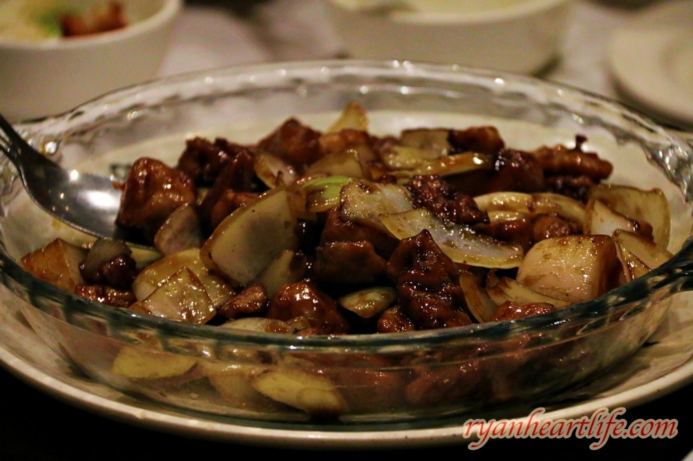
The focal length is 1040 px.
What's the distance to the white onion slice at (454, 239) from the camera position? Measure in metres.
In camera coordinates, the white onion slice at (454, 239) has a depth of 0.349 metres.
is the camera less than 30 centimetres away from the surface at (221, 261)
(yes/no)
no
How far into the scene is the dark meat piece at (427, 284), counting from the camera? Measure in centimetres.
From where the picture was taken, the dark meat piece at (427, 284) is about 32.7 centimetres away.
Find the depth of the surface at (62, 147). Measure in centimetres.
From where the picture was taken, the surface at (62, 147) is about 42.6 centimetres away.
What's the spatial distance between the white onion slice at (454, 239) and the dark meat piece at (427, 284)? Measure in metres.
From the white onion slice at (454, 239) to the dark meat piece at (427, 284) it is 0.029 metres.
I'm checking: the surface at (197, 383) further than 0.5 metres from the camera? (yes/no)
no
